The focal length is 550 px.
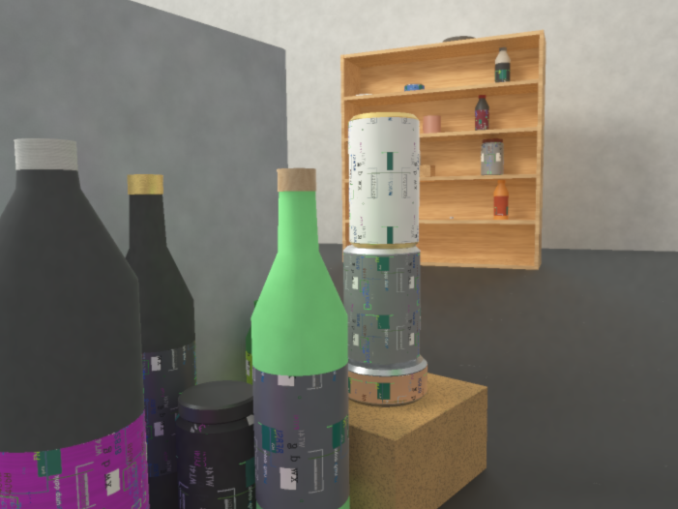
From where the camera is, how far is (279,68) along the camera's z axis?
729mm

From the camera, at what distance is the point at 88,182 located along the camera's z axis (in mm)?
525

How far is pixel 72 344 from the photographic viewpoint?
0.895ft

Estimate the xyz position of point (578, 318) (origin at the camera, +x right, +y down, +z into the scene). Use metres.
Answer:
(0.546, 0.146, 1.247)

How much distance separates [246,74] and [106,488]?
0.53m

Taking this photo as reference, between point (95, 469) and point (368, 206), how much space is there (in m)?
0.30

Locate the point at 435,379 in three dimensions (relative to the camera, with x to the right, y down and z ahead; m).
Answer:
(0.102, 0.132, 0.577)

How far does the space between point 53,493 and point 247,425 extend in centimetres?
18.4

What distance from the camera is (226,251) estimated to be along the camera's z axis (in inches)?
26.43

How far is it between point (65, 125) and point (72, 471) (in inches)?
13.54

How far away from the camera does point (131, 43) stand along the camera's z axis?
55.4 cm

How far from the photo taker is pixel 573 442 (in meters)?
0.62

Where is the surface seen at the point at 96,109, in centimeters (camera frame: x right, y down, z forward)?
(-23.5, -14.0, 52.8)

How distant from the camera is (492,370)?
34.83 inches

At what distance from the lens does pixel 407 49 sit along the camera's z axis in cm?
220.8

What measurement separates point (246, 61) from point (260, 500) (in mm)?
505

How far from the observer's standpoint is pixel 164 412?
0.47 metres
